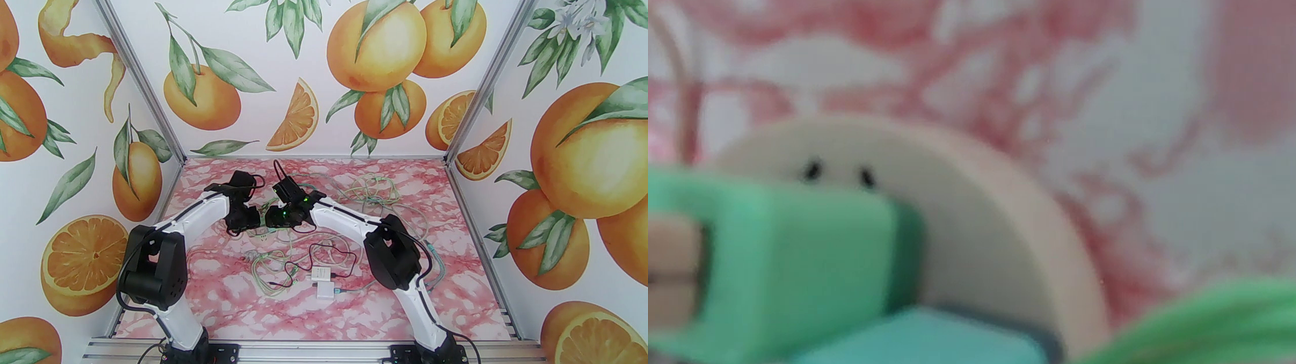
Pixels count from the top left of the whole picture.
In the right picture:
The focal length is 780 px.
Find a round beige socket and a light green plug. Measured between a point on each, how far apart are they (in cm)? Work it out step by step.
Round beige socket: at (911, 178), depth ≈ 13.5 cm
Light green plug: at (771, 259), depth ≈ 10.6 cm
Difference in the image plane ≈ 2.2 cm
Depth difference = 13.5 − 10.6 = 2.9 cm
Total distance = √(difference in the image plane² + depth difference²) = √(2.2² + 2.9²) = 3.6 cm
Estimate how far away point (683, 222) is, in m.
0.105
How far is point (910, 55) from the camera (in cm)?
16.9
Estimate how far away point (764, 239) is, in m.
0.105
